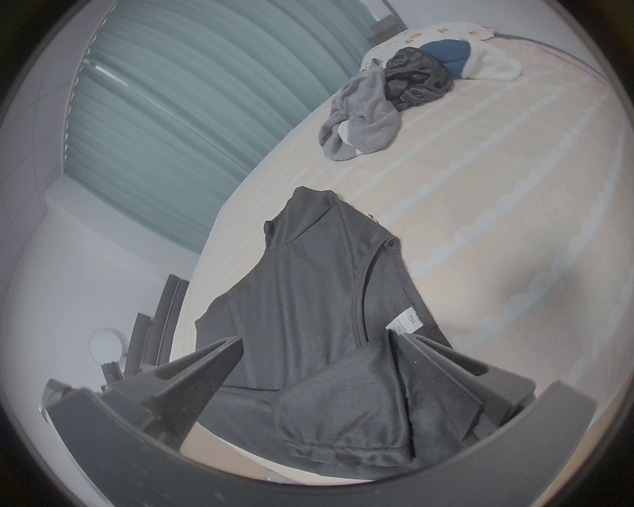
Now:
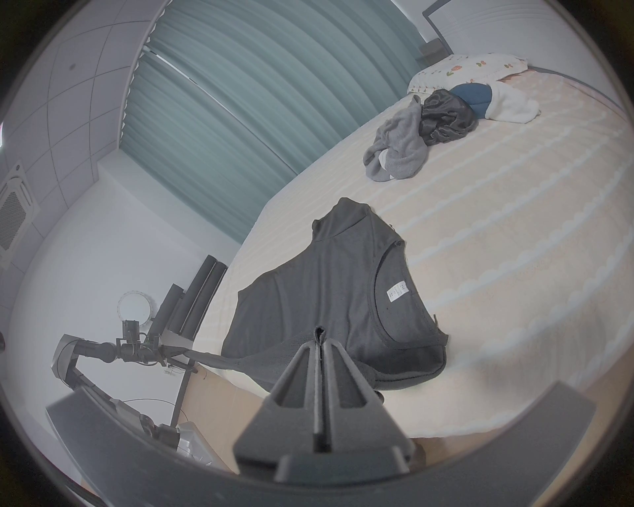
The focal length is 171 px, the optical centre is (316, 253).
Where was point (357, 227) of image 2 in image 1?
[322, 224]
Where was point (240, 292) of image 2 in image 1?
[197, 322]
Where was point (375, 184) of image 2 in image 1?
[338, 164]
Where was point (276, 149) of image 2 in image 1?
[224, 148]
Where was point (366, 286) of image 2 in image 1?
[349, 317]
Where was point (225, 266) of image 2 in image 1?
[188, 284]
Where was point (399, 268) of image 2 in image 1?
[399, 284]
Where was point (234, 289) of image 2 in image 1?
[192, 317]
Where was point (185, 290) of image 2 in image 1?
[152, 317]
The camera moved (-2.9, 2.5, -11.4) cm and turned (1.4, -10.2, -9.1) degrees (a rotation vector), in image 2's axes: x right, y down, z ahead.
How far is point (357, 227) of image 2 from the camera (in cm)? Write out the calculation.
Match in image 1: (322, 224)
Lens distortion: small
Without the rotation = (322, 224) rotated by (-1.4, 10.2, 9.1) degrees = (357, 231)
Parallax in y = 231 − 227 = 4 px, too small to triangulate
Depth ≈ 38.3 cm
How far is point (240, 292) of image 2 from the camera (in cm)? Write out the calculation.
Match in image 1: (197, 322)
Lens distortion: too large to triangulate
Depth ≈ 67.0 cm
